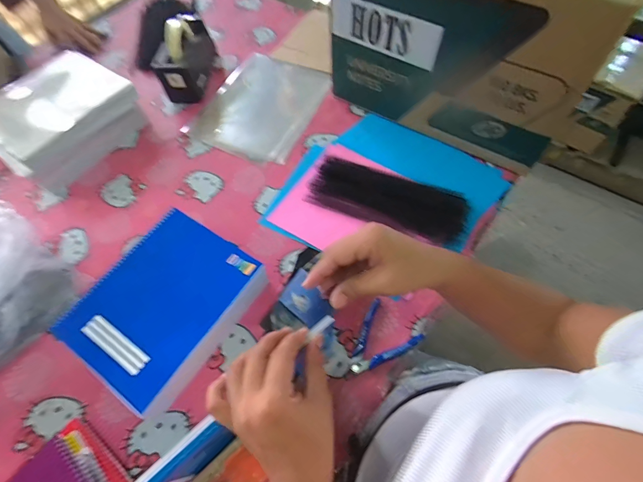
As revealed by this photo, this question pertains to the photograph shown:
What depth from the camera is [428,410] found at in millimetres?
347

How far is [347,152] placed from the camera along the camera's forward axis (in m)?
0.684

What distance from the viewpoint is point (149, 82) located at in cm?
83.9

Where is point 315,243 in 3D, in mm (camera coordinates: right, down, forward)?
(-10, 4, 590)

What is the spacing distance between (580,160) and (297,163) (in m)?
1.599

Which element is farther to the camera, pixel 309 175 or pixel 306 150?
pixel 306 150

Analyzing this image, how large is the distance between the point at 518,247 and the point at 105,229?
152.7 cm

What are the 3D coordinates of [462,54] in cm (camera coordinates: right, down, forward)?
(22.7, -29.9, 54.0)

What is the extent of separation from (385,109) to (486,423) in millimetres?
641

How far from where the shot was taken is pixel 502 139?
1.962ft

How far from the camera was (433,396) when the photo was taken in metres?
0.365

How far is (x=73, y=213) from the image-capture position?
65.1cm

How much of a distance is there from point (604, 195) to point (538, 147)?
4.916ft

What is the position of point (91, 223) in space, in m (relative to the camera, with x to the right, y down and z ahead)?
(-0.438, -0.034, 0.641)

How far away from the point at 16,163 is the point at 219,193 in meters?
0.367

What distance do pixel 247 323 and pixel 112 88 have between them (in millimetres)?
568

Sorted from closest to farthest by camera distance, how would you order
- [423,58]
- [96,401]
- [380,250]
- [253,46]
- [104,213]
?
[380,250] → [96,401] → [423,58] → [104,213] → [253,46]

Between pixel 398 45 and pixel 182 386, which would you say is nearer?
pixel 182 386

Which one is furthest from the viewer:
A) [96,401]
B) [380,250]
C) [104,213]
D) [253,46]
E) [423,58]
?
[253,46]

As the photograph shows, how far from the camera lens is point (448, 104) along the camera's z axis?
0.621m

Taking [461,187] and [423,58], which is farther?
[461,187]

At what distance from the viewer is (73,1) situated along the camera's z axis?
1484 millimetres

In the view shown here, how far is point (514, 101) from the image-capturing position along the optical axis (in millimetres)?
538
